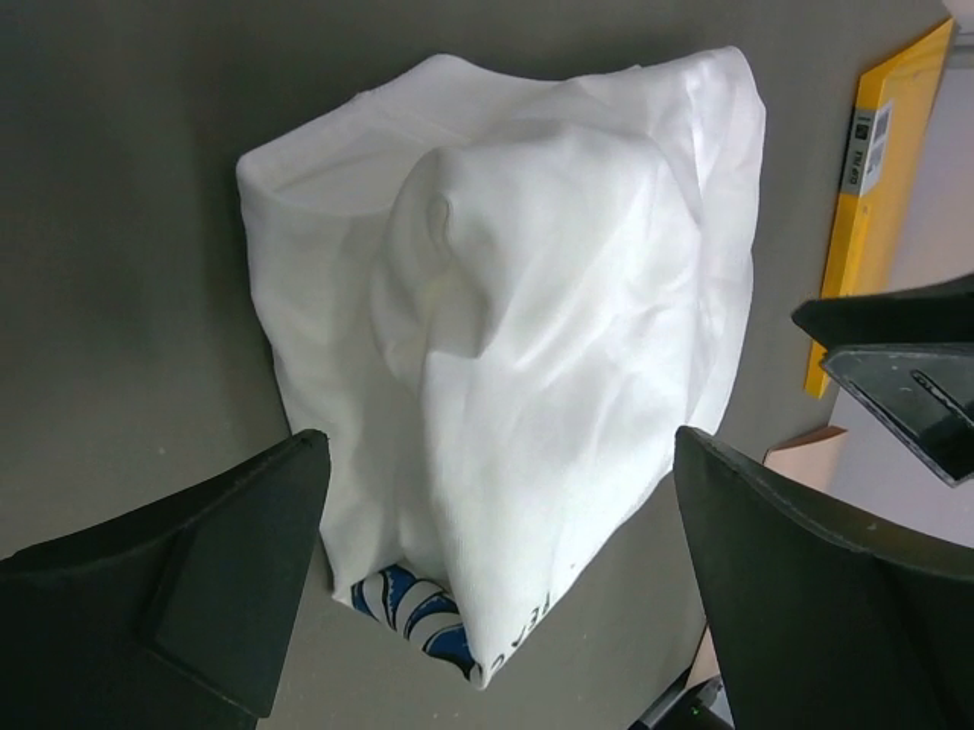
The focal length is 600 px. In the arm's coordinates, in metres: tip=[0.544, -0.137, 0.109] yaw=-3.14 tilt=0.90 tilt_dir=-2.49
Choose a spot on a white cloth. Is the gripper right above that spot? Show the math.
White cloth: at (502, 262)
Going straight down, the gripper lands at: (459, 423)
Gap right in the image ≈ 0.012 m
Gap up in the image ≈ 0.042 m
Image right, in the arm's axes = (cos(yaw), sin(yaw)) = (cos(-3.14), sin(-3.14)) = (-1.000, -0.002)
Image up, in the arm's axes = (-sin(yaw), cos(yaw)) = (0.002, -1.000)
Move = gap right × image right + gap up × image up = 0.012 × (-1.000, -0.002) + 0.042 × (0.002, -1.000) = (-0.012, -0.042) m
Goal = tip + move = (0.544, -0.137) + (-0.012, -0.042) = (0.532, -0.179) m
Length of the move = √((-0.012)² + (-0.042)²) = 0.044 m
Lined up (within 0.02 m)? 0.044 ≥ 0.02, so no
